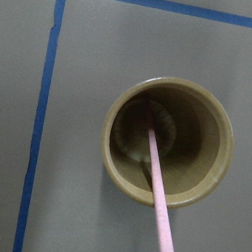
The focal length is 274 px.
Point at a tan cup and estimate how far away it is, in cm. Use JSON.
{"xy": [105, 146], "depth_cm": 17.2}
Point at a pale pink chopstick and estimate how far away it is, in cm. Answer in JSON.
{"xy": [156, 163], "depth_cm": 19.5}
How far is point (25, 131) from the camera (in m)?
0.295
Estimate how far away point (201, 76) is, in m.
0.296
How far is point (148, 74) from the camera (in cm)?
29.4
